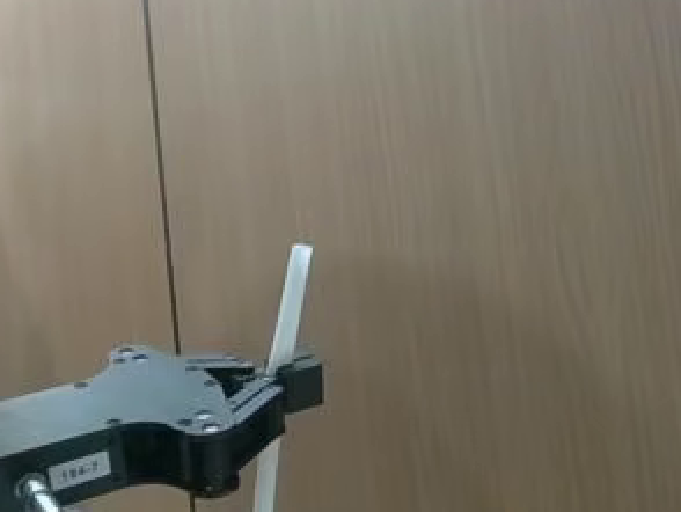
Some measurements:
Which object has the greater depth, pixel x=552, y=186 or pixel x=260, y=19?
pixel x=260, y=19
Is the camera closer to pixel x=202, y=140 than to pixel x=397, y=388? Answer yes or no.
No
What distance separates pixel x=459, y=281 from pixel x=202, y=140 (mm)? Leave out the unit.
258
Quick check: how far is pixel x=552, y=186 from pixel x=501, y=455 (mm)? Leave out the unit.
165
Estimate the camera's range to pixel x=15, y=309. Report lengths in mm. Leave out the unit.
885
